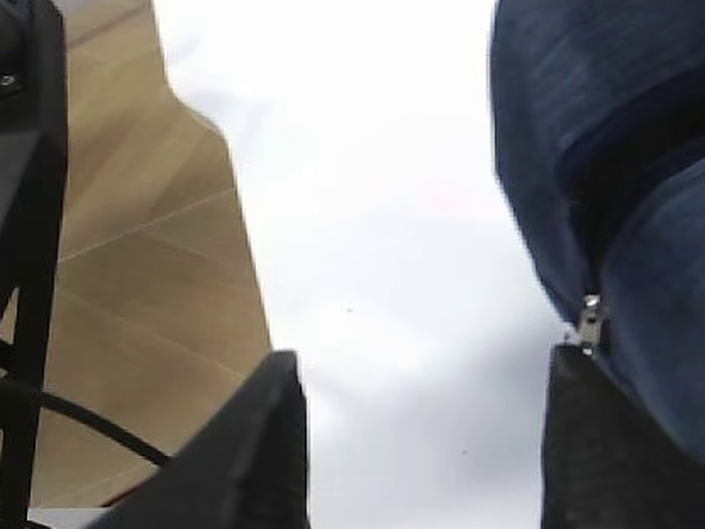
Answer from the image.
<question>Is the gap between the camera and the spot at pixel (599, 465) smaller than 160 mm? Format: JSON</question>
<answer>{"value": true}</answer>
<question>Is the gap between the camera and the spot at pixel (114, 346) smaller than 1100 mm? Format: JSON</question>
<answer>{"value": false}</answer>
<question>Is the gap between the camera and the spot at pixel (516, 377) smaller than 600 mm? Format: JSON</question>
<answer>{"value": true}</answer>
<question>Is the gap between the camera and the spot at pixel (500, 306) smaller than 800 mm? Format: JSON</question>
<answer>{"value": true}</answer>
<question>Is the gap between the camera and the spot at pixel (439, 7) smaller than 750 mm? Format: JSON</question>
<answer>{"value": true}</answer>
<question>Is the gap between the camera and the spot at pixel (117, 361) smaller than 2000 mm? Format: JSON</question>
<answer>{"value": true}</answer>
